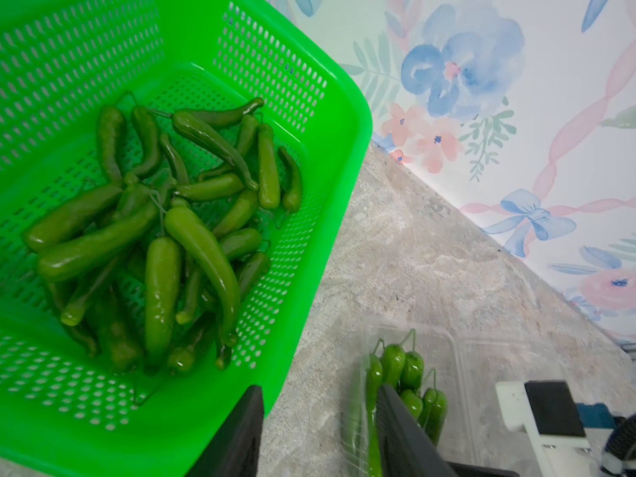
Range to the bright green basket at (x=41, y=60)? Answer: Roughly 0.194 m from the viewpoint.
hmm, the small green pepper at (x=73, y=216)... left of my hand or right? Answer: Left, as far as I can tell.
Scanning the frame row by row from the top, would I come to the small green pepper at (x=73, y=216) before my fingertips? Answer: Yes.
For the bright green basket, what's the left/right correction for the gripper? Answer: For the bright green basket: 0.203 m to the left.
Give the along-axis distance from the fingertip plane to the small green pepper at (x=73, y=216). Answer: Approximately 0.108 m.
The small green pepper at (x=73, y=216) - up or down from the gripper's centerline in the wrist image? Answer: Head up to aim at the small green pepper at (x=73, y=216).
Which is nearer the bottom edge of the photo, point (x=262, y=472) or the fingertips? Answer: Point (x=262, y=472) is nearer the bottom of the photo than the fingertips.
